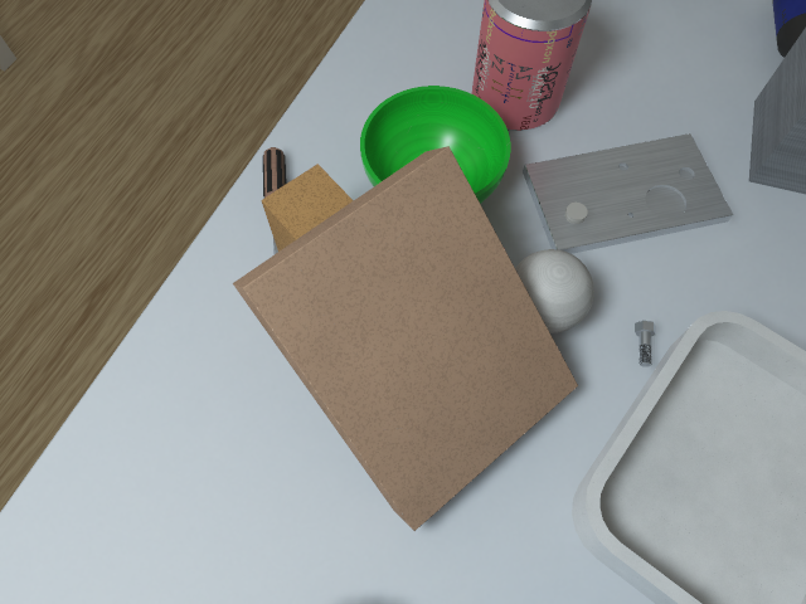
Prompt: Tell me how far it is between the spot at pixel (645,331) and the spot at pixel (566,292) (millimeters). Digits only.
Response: 78

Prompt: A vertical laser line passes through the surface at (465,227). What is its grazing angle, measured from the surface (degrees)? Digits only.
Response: 51

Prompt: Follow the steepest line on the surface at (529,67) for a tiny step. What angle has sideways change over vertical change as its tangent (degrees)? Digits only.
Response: 0

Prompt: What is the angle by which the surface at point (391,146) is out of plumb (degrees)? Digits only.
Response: 47

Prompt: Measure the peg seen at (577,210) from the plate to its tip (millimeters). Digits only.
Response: 6

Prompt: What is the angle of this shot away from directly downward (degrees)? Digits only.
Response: 25

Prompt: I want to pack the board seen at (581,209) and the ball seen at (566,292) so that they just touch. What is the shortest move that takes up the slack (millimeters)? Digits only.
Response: 20

